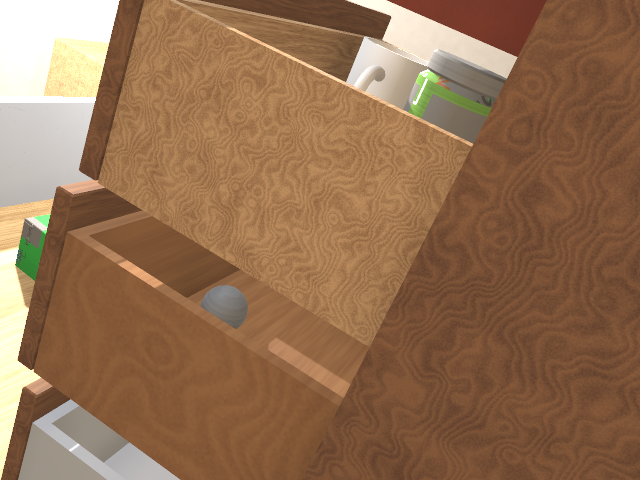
### How much deeper does the point at (325, 198) sit in the image than the point at (510, 31), in centimetres?
4.5 cm.

### How much deeper does the ball at (226, 305) sit in the image than the point at (407, 7), in centimetres?
22.3 cm.

### How much deeper does the point at (278, 197) sit in the image than the point at (437, 235), in centimetres?
4.5 cm.

### What distance separates the point at (445, 362) from the point at (10, 411), in centimetres?
43.9 cm.

### Tell me the distance from the camera to the point at (10, 411). (Unit: centimetres)
52.6 cm.

### From this vantage point, how far off is the point at (445, 362), in centimetres?
24.4 cm.

